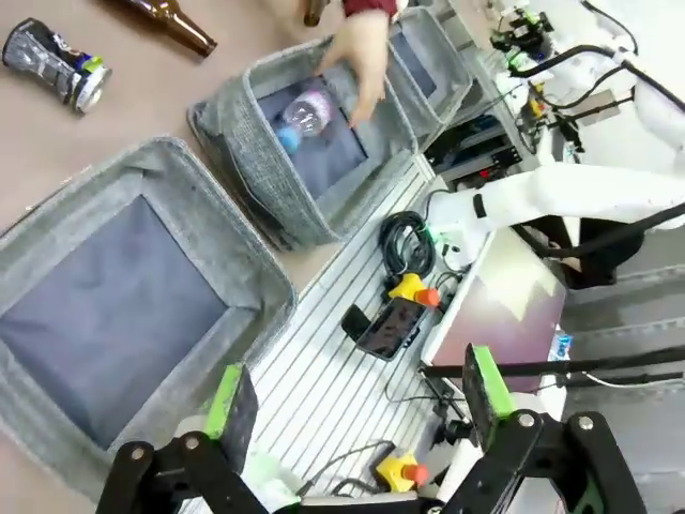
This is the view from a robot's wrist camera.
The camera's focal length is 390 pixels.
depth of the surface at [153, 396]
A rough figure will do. About 34 cm
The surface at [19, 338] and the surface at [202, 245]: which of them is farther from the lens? The surface at [202, 245]
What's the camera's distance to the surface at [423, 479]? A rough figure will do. About 66 cm
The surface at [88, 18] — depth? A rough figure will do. About 33 cm
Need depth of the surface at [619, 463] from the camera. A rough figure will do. About 7 cm
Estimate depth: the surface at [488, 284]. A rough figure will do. About 100 cm
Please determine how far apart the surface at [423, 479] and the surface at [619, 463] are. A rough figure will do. About 71 cm
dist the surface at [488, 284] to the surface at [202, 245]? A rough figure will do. About 82 cm
